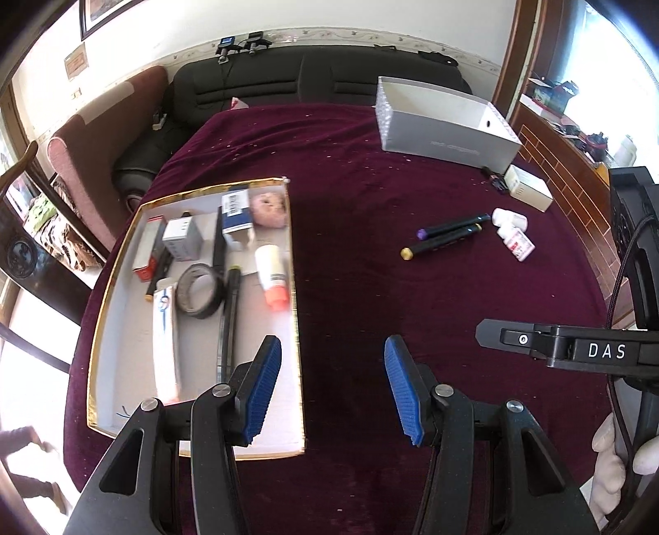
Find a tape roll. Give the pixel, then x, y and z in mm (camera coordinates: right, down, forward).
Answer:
(201, 294), at (-145, 18, 256)

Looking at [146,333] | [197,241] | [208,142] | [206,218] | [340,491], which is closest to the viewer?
[340,491]

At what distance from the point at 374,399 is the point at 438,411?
15.6cm

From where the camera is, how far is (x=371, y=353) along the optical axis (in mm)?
234

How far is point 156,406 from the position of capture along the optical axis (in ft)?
0.20

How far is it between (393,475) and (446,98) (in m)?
0.69

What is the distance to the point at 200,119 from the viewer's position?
108.2 centimetres

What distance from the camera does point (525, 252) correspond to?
286 mm

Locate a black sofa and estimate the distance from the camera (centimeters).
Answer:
[288, 86], 105.3 centimeters

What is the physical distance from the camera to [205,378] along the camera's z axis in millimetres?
209

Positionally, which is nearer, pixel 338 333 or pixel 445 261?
pixel 338 333

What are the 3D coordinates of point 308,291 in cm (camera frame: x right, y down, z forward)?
(-2.4, 1.3, 26.9)

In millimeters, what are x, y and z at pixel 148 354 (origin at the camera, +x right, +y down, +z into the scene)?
(-198, 83, 214)

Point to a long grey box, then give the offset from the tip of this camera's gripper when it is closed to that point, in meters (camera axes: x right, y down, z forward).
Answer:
(445,131), offset (0.206, -0.298, 0.233)

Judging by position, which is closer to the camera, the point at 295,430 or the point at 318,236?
the point at 295,430

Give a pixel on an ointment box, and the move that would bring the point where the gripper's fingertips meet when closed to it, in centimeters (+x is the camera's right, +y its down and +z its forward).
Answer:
(165, 329), offset (-16.8, 1.7, 8.4)

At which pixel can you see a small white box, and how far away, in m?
(529,191), 0.366 m

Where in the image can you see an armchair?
[78,144]

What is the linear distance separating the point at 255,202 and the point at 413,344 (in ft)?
0.81

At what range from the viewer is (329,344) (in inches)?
9.38

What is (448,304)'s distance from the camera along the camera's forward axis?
265mm

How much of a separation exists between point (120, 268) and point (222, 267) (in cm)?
14.6

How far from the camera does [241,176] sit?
1.228 feet
